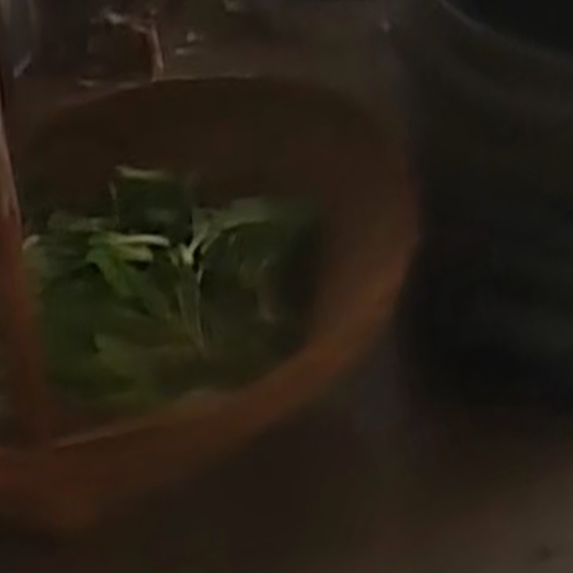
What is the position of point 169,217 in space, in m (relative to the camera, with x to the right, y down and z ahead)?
(-0.072, -0.041, 0.653)

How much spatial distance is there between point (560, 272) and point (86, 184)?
13.74 inches

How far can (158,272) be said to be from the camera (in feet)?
2.012

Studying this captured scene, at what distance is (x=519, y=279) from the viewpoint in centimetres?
59.5

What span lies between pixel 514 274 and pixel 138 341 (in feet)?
0.702

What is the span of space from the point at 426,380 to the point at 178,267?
0.549ft

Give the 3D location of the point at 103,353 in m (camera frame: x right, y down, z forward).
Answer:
(-0.097, 0.036, 0.551)

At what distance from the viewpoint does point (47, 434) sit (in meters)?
0.527

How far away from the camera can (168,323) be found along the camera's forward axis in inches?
23.21

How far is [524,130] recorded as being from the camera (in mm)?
533

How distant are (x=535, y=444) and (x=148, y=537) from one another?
0.256 meters

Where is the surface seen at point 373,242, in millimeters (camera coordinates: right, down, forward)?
(50, -24, 607)

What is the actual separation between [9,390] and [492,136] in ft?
0.940

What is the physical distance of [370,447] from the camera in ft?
2.173

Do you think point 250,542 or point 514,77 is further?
point 250,542

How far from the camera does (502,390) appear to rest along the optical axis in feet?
2.129

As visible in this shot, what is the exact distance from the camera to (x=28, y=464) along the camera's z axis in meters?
0.534

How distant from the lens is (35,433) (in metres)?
0.531

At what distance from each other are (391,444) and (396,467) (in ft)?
0.057
